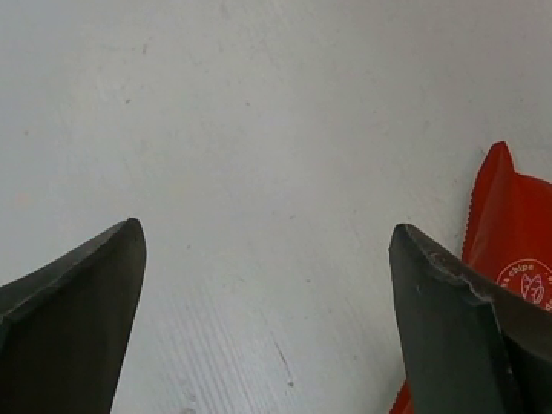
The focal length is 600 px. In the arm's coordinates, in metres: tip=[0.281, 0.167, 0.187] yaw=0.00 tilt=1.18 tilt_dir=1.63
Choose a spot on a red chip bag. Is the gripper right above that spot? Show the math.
Red chip bag: at (545, 243)
Going straight down, the gripper lands at: (318, 296)
Error right in the image ≈ 0.098 m
Error up in the image ≈ 0.016 m
Image right, in the arm's axes = (cos(yaw), sin(yaw)) = (cos(0.00), sin(0.00)) = (1.000, 0.000)
Image up, in the arm's axes = (-sin(yaw), cos(yaw)) = (0.000, 1.000)
Move = error right * image right + error up * image up = 0.098 * (1.000, 0.000) + 0.016 * (0.000, 1.000) = (0.098, 0.016) m
Target = tip + move = (0.281, 0.167) + (0.098, 0.016) = (0.379, 0.183) m
Length of the move = sqrt(0.098^2 + 0.016^2) = 0.099 m
Lined up (within 0.02 m)? 0.099 >= 0.02, so no
